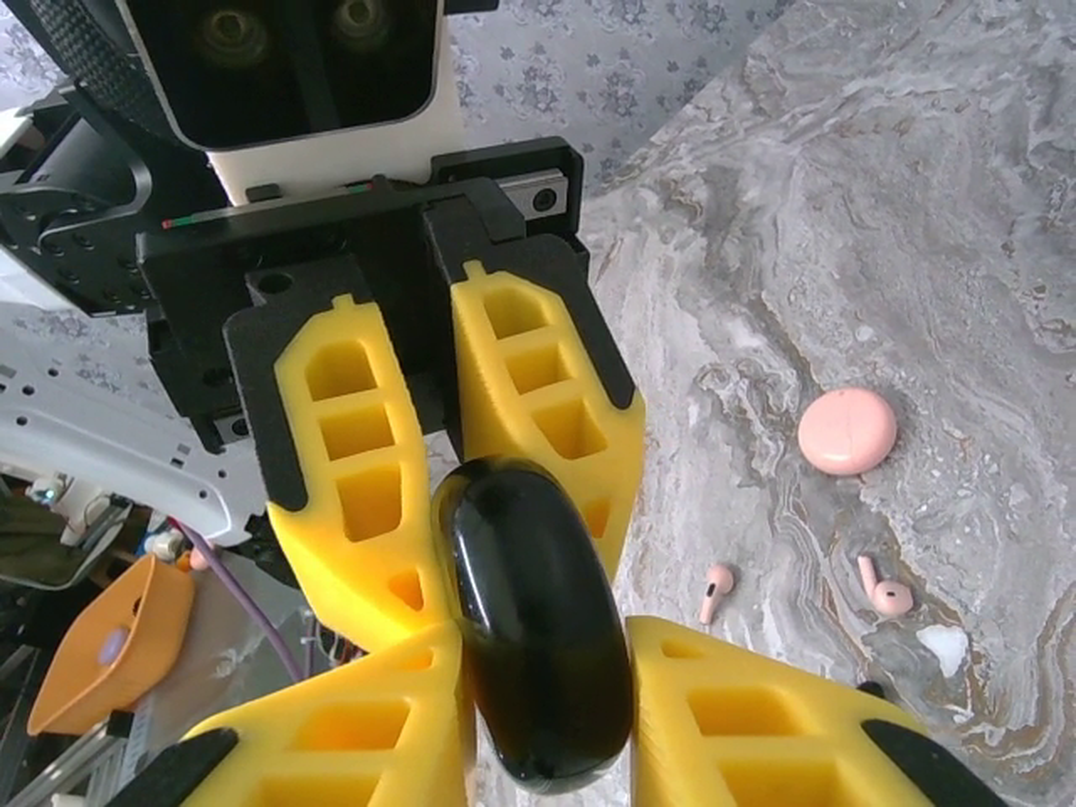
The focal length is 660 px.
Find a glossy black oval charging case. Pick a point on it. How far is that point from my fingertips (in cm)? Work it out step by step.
Where the fingertips would meet: pixel (547, 652), depth ~ 9.3 cm
Glossy black oval charging case: pixel (522, 572), depth ~ 8.1 cm
Ahead = object depth - fingertip depth = 8.1 - 9.3 = -1.2 cm
Right of the fingertips ~ -0.3 cm
Down from the fingertips ~ -1.5 cm
Straight-line distance = sqrt(ahead**2 + right**2 + down**2) = sqrt((-1.2)**2 + (-0.3)**2 + (-1.5)**2) = 1.9 cm
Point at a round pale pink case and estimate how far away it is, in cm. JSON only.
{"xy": [846, 429], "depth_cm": 34.2}
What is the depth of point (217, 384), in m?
0.143
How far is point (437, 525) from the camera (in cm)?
9.7
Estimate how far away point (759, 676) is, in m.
0.072
